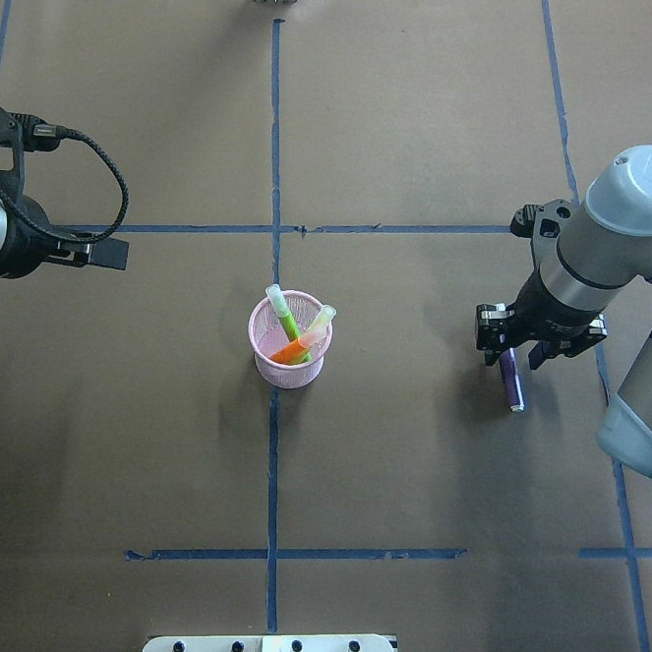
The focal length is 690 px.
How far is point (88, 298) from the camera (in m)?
0.86
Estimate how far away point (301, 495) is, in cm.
78.1
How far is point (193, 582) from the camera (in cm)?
74.1
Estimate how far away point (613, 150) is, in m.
0.94
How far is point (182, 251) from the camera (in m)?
0.89
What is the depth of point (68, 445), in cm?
79.4
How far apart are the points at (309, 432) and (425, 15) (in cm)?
65.1
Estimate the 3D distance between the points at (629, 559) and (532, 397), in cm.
20.1
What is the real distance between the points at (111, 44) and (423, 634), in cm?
87.7
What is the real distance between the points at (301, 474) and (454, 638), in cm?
23.5
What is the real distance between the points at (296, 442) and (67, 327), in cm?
31.6
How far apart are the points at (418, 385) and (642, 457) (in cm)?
30.4
